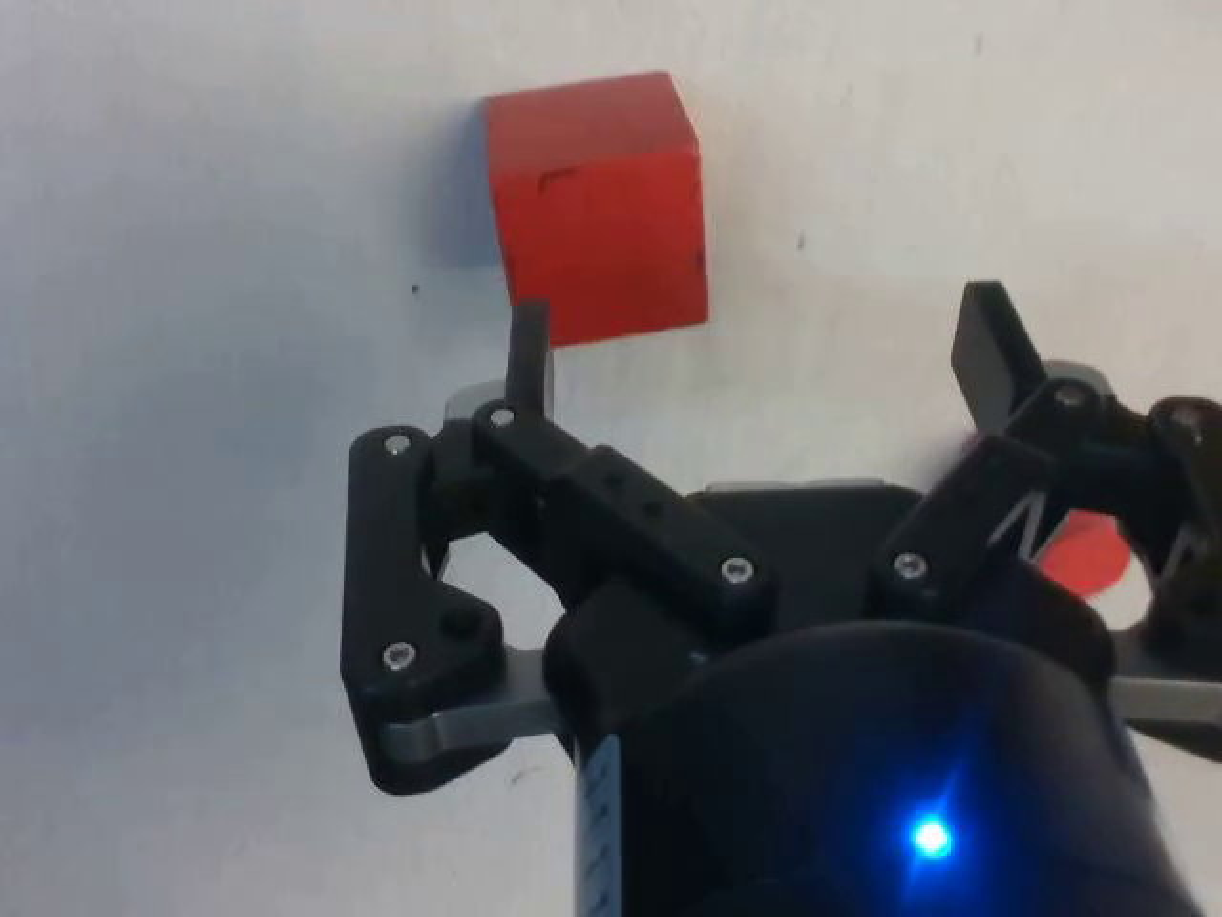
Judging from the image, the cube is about 2.7 inches long.
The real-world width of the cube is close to 1.9 inches.
